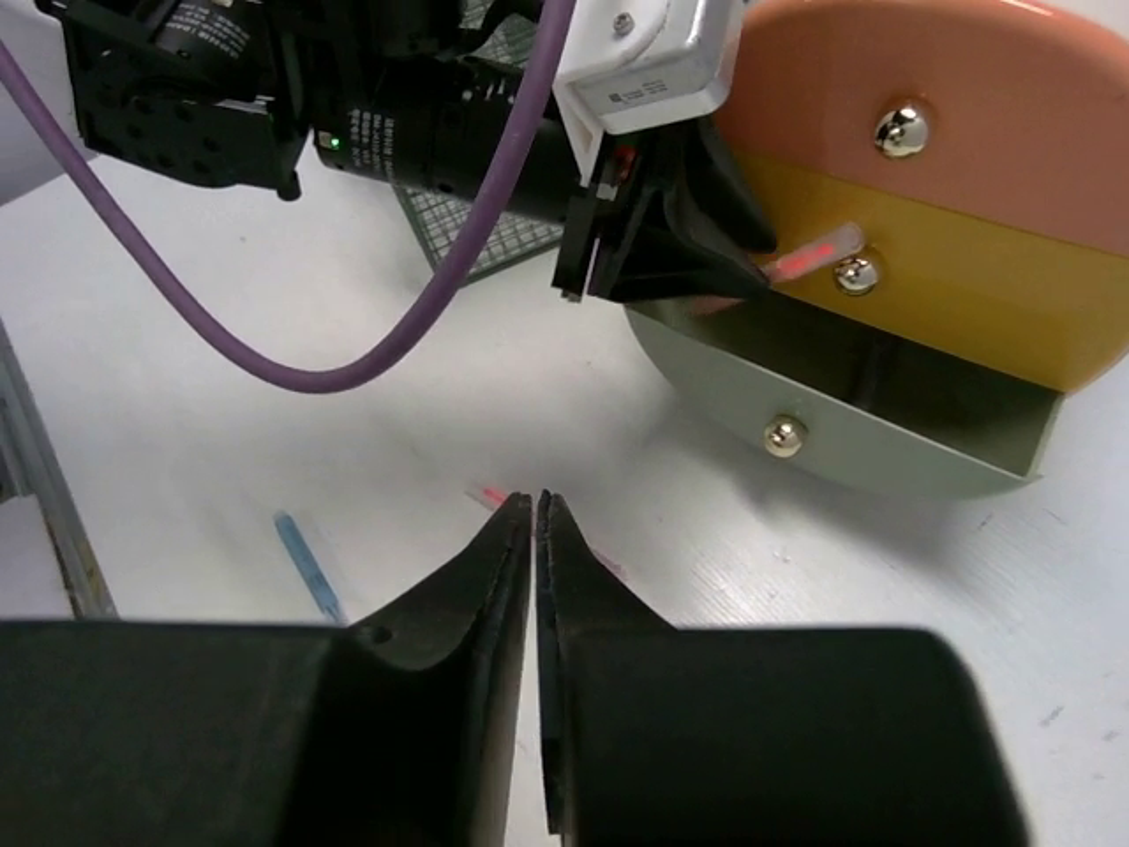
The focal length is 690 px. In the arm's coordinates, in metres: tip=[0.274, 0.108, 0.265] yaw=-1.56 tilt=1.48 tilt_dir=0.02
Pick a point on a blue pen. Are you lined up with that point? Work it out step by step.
Blue pen: pixel (295, 546)
Spot straight below the gripper: (611, 737)
Error right in the picture ≈ -0.197 m
Error up in the picture ≈ 0.115 m
Picture right, in the arm's axes = (cos(yaw), sin(yaw)) = (cos(-1.56), sin(-1.56)) = (0.011, -1.000)
Picture up, in the arm's axes = (-sin(yaw), cos(yaw)) = (1.000, 0.011)
Move = error right × picture right + error up × picture up = -0.197 × (0.011, -1.000) + 0.115 × (1.000, 0.011) = (0.113, 0.198) m
New position = tip + move = (0.274, 0.108) + (0.113, 0.198) = (0.387, 0.306) m
Distance to move = √(0.113² + 0.198²) = 0.228 m
Lined up (within 0.02 m)? 0.228 ≥ 0.02, so no
